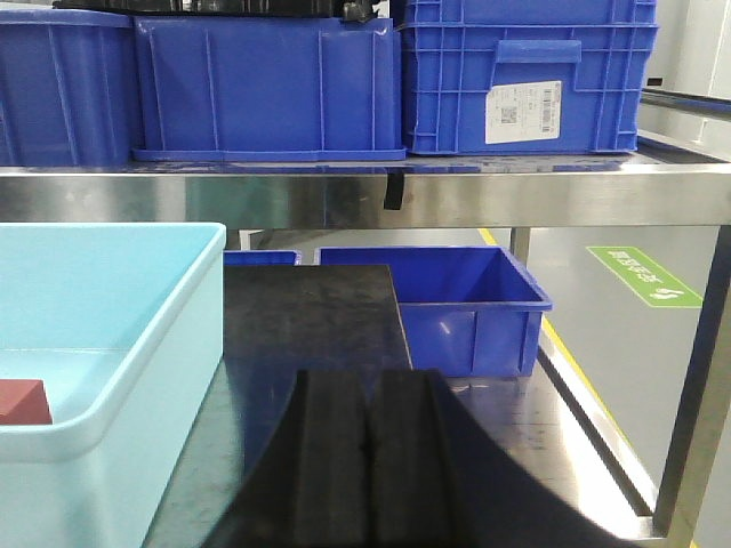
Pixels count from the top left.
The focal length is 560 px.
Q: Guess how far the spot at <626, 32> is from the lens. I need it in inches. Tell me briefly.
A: The camera is separated from the spot at <626, 32> by 27.9 in.
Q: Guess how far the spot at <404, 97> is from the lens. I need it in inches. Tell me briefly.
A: The camera is separated from the spot at <404, 97> by 29.9 in.
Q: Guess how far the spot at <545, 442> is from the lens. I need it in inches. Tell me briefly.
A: The camera is separated from the spot at <545, 442> by 38.3 in.
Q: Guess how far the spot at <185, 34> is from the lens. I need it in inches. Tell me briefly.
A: The camera is separated from the spot at <185, 34> by 27.3 in.
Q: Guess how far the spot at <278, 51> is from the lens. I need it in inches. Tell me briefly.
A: The camera is separated from the spot at <278, 51> by 27.7 in.
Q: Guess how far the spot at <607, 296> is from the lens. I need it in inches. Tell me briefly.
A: The camera is separated from the spot at <607, 296> by 96.1 in.
